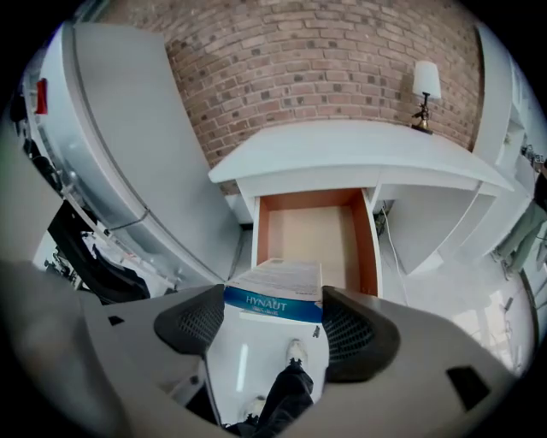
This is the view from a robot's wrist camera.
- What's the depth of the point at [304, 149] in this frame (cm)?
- Roughly 23 centimetres from the viewpoint.
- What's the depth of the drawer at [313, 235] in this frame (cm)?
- Roughly 40 centimetres from the viewpoint.
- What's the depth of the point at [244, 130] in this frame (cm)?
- Roughly 64 centimetres from the viewpoint.
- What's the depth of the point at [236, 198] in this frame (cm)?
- Roughly 98 centimetres from the viewpoint.
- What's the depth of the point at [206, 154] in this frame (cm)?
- Roughly 74 centimetres from the viewpoint.
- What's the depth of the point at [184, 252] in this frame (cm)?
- Roughly 50 centimetres from the viewpoint.
